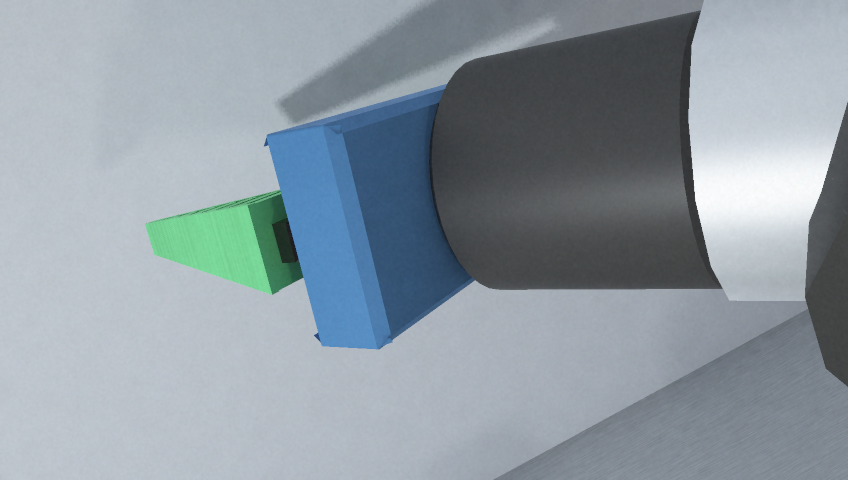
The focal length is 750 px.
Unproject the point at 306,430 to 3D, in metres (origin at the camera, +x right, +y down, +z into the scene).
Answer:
(-0.070, 0.113, 0.444)

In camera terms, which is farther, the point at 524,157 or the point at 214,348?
the point at 214,348

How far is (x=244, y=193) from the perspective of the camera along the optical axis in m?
0.34

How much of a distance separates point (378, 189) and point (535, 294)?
10.88 inches

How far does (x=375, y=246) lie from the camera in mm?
185

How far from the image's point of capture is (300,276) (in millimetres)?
206

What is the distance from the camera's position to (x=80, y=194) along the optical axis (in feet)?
1.01

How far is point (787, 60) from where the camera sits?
0.15 m

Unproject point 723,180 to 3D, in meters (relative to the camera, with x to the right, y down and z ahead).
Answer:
(0.062, -0.012, 0.156)

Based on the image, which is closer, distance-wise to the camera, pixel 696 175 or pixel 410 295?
pixel 696 175

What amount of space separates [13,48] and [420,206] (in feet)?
0.56

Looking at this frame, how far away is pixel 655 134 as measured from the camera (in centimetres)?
16.6

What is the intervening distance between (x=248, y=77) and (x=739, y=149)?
0.21 m

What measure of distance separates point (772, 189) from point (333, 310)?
0.11m

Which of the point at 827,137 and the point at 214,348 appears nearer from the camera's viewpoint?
the point at 827,137

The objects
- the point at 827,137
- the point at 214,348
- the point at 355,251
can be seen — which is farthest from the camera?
the point at 214,348

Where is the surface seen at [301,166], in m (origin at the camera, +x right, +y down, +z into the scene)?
(-0.030, -0.018, 0.183)

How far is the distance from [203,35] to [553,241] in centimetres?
17.3

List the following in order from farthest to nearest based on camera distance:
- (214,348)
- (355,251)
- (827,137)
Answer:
(214,348), (355,251), (827,137)

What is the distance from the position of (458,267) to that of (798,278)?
89mm

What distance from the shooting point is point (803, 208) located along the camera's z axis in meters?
0.15

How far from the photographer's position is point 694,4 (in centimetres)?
36.6

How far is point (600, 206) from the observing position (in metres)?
0.18
